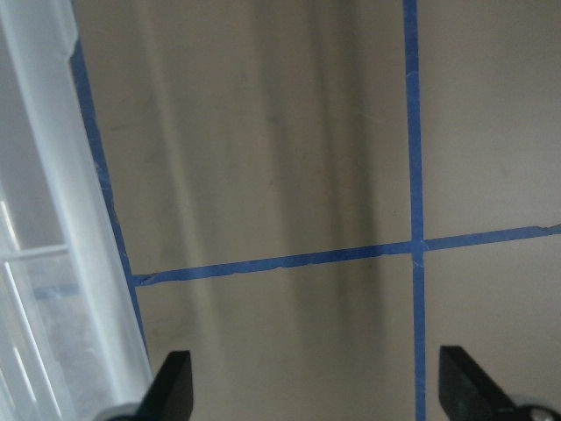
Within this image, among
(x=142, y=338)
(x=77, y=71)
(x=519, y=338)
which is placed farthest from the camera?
(x=519, y=338)

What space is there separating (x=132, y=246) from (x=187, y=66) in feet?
0.469

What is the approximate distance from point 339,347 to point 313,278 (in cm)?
7.0

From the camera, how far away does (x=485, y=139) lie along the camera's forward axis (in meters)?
0.316

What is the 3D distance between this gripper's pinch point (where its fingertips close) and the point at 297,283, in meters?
0.176

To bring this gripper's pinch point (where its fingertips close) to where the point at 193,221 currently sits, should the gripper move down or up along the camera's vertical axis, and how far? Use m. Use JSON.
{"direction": "up", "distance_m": 0.049}

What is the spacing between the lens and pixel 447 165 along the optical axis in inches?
12.55

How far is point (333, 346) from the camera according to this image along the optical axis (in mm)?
352

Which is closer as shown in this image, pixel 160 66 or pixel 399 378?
pixel 160 66

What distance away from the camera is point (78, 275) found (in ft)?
1.051

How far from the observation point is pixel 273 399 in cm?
36.2

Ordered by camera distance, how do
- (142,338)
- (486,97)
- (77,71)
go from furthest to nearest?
(142,338), (486,97), (77,71)

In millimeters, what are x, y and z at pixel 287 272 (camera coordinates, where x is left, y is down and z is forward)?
(-2, 53, 333)

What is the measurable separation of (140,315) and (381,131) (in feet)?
0.797

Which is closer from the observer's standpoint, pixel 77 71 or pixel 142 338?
pixel 77 71

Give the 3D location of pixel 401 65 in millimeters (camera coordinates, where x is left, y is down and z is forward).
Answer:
(-85, -105, 298)

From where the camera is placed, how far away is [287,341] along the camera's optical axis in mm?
348

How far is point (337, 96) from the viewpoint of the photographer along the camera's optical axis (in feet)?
0.985

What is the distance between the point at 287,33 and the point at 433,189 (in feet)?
0.538

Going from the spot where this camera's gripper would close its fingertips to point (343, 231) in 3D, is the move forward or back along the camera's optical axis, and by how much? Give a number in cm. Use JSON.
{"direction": "forward", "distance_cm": 16.7}

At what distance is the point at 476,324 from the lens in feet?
1.170

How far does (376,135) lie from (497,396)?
0.738 feet

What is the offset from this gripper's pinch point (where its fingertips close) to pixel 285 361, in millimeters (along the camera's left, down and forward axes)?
(11, 74, 194)

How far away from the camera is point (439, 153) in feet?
1.037

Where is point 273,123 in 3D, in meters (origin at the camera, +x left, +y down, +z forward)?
(0.010, -0.063, 0.302)

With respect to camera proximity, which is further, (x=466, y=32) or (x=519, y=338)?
(x=519, y=338)

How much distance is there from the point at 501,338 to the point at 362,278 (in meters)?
0.144
